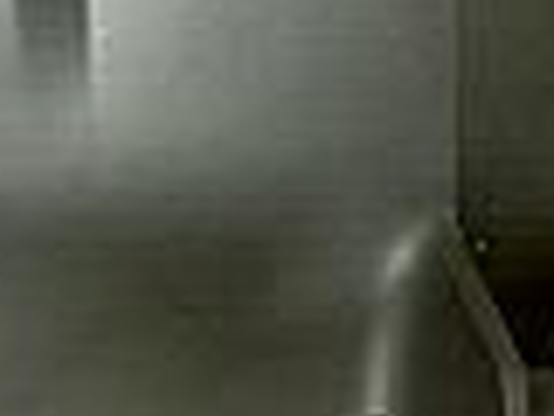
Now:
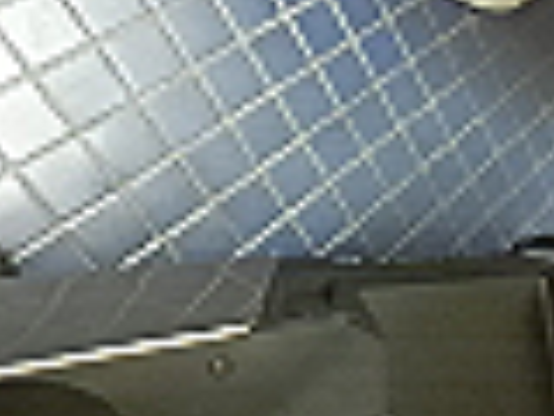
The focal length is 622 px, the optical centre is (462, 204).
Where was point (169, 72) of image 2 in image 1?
out of view
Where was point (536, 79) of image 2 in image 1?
out of view
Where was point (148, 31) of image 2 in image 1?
out of view
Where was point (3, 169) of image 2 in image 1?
out of view
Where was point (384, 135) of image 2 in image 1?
out of view
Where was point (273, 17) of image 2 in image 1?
out of view
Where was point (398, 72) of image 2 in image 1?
out of view
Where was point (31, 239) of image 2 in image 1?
out of view
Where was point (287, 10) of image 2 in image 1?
out of view
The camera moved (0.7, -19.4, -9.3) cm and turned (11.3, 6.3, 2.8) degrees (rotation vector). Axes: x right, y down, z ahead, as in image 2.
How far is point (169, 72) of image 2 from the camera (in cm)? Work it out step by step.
In image 1: out of view, so can't triangulate
Depth: about 52.0 cm
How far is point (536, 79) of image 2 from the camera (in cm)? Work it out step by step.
In image 1: out of view, so can't triangulate
Depth: about 79.4 cm
